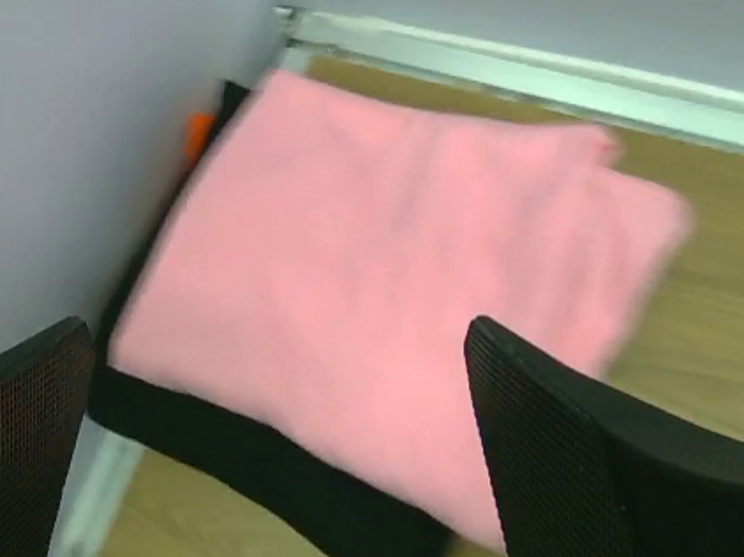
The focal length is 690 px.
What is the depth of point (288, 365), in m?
0.343
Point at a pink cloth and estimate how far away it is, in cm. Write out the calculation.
Pixel: (348, 228)
Endpoints: (202, 171), (603, 366)
Span in the image = sqrt((603 - 202)**2 + (366 - 171)**2) = 446 px
Physical span ~ 23.6 cm
Depth = focal length * physical span / span in the image = 690 * 23.6 / 446 = 36.5 cm
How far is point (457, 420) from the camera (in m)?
0.318
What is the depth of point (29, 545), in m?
0.115
